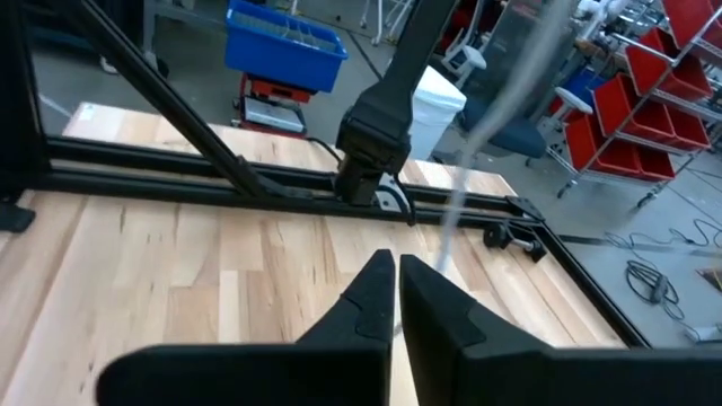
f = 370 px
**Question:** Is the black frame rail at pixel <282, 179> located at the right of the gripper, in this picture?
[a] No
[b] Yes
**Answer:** [a]

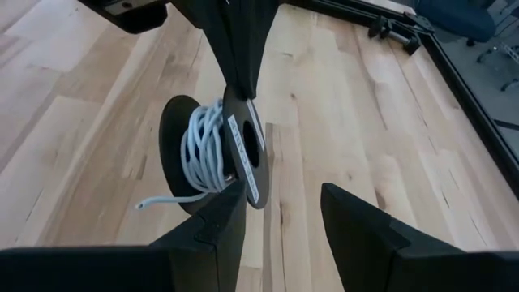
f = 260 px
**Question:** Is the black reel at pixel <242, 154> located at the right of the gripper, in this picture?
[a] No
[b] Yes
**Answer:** [a]

